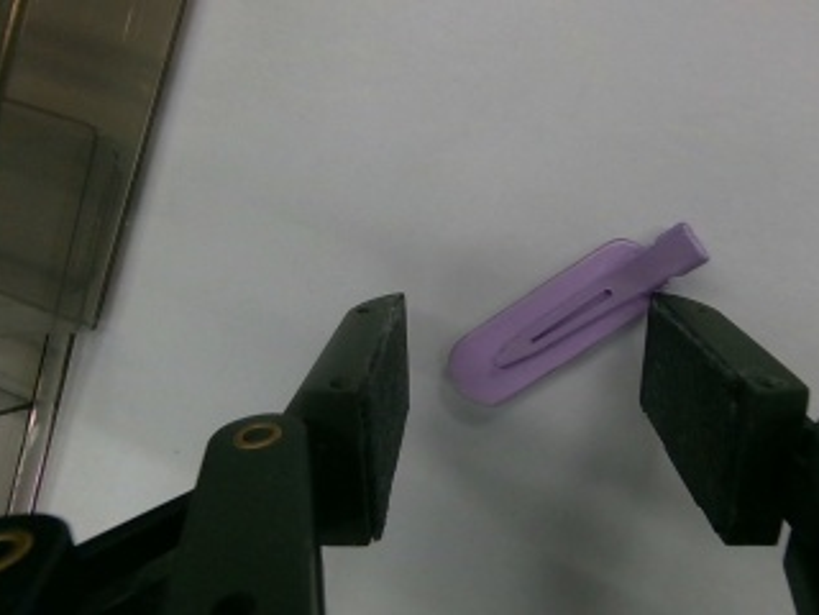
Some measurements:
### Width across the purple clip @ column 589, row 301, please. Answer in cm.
1.5 centimetres

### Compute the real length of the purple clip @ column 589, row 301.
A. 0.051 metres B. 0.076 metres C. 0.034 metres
A.

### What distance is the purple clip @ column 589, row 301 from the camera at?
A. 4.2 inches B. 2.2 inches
A.

